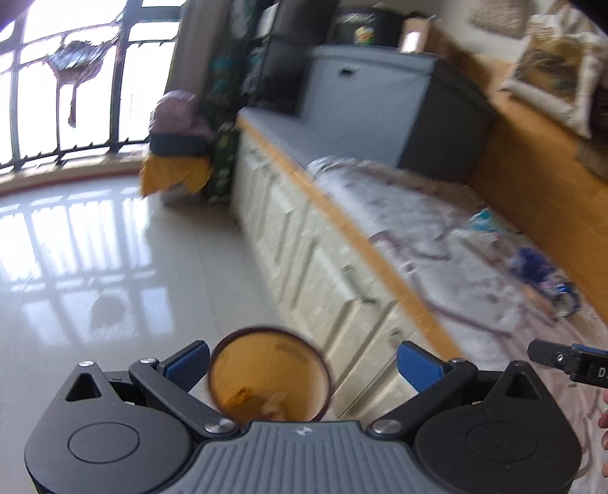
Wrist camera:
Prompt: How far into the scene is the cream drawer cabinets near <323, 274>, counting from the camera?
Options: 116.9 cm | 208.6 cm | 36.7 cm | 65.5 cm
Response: 65.5 cm

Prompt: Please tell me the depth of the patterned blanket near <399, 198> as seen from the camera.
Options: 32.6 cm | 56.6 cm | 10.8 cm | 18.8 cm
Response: 56.6 cm

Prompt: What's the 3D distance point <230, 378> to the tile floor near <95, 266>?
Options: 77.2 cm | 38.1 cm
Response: 77.2 cm

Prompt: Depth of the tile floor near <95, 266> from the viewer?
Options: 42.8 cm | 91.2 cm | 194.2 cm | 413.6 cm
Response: 91.2 cm

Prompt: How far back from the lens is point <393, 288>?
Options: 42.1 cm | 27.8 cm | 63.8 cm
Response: 42.1 cm

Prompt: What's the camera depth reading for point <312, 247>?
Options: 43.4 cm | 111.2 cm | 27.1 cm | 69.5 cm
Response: 69.5 cm

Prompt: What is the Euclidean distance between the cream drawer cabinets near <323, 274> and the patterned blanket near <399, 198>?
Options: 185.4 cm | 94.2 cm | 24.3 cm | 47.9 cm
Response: 24.3 cm

